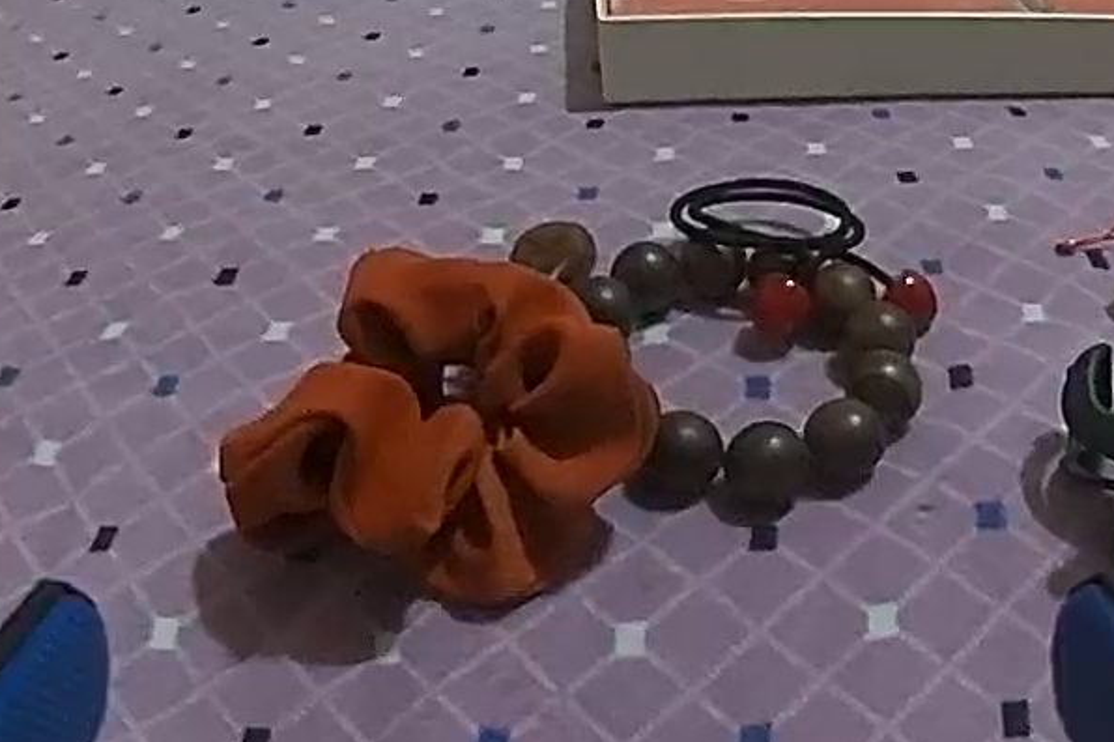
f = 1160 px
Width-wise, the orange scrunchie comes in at 6.8 centimeters.
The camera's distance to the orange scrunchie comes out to 23.5 centimeters.
